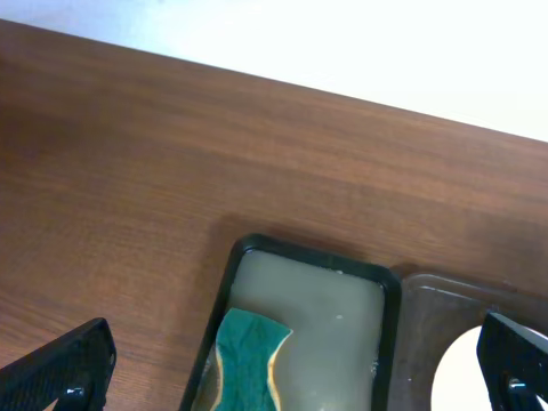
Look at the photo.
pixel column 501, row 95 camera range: 494 mm.
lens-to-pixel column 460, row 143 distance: 535 mm.
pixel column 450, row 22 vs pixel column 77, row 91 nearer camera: Pixel column 450, row 22.
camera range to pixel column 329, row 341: 397 mm.
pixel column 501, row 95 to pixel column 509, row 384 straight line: 531 mm.
